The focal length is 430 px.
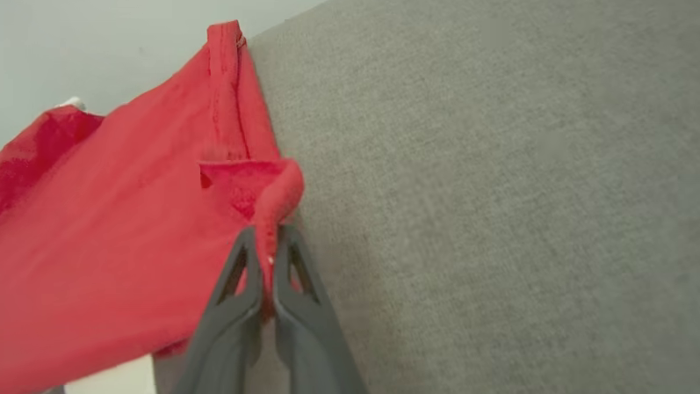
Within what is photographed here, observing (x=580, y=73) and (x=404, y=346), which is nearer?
(x=404, y=346)

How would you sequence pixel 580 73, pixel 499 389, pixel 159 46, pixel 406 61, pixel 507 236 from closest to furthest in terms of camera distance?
pixel 499 389, pixel 507 236, pixel 580 73, pixel 406 61, pixel 159 46

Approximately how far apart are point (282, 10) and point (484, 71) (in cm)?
36.6

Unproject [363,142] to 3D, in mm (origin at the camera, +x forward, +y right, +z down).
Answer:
(211, 6, -26)

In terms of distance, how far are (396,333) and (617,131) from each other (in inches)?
4.33

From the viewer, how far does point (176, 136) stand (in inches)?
10.71

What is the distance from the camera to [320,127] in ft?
0.756

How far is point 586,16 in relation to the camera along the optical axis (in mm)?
225

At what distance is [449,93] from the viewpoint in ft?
0.707

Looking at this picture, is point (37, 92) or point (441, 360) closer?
point (441, 360)

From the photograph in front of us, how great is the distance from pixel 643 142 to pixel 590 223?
0.039 metres

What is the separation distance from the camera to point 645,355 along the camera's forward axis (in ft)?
0.406

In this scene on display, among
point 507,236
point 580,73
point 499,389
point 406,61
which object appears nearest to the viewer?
point 499,389

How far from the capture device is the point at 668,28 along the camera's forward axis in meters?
0.202

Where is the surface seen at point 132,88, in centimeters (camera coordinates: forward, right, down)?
(53.6, -28.3, -14.3)

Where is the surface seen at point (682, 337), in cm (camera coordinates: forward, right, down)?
(12.4, 8.9, 3.8)

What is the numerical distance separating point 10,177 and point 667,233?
0.392m

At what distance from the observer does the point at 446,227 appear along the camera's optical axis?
0.166 meters

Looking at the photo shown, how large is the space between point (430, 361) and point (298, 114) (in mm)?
157

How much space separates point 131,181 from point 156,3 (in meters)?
0.324

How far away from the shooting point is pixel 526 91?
0.659ft

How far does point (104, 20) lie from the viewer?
0.482 m

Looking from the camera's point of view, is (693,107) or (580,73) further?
(580,73)
